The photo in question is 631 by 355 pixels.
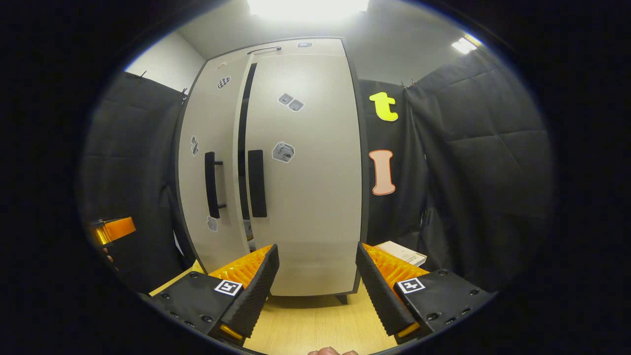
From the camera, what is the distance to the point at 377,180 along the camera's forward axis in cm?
89.3

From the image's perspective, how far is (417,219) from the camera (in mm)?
852

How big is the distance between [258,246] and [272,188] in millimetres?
147

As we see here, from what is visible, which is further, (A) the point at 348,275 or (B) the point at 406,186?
(B) the point at 406,186

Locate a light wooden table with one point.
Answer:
(316, 320)

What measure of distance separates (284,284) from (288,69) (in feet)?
1.93

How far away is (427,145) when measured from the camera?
82.0 cm

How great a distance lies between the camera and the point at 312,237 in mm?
307

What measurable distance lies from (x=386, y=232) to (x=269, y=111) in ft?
3.21

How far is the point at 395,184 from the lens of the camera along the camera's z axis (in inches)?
35.81

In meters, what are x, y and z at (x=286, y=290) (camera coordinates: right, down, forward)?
(-0.076, 0.322, 0.309)

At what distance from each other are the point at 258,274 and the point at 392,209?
98.4 cm

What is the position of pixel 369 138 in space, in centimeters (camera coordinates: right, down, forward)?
(33.7, -30.1, 90.9)

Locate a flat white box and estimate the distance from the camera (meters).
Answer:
[402, 252], 0.556 meters

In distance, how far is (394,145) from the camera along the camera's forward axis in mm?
929

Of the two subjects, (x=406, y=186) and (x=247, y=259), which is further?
(x=406, y=186)

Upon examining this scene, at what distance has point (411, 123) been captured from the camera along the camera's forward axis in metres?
0.94

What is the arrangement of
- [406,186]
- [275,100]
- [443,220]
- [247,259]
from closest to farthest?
[247,259]
[275,100]
[443,220]
[406,186]

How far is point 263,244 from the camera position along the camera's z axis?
29.0 cm
